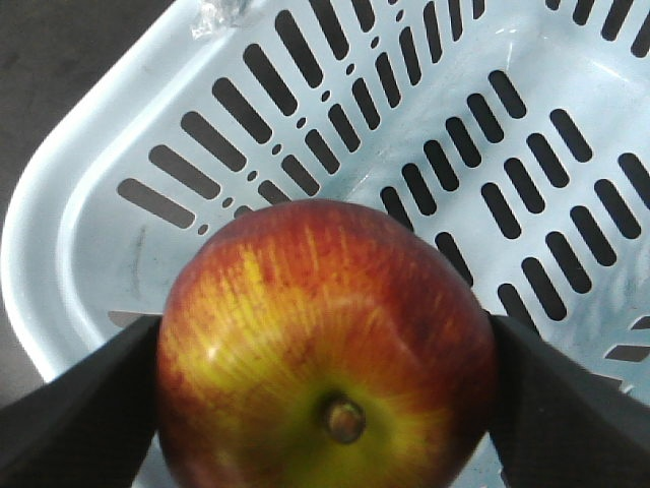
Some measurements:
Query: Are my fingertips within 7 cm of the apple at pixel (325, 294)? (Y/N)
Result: Y.
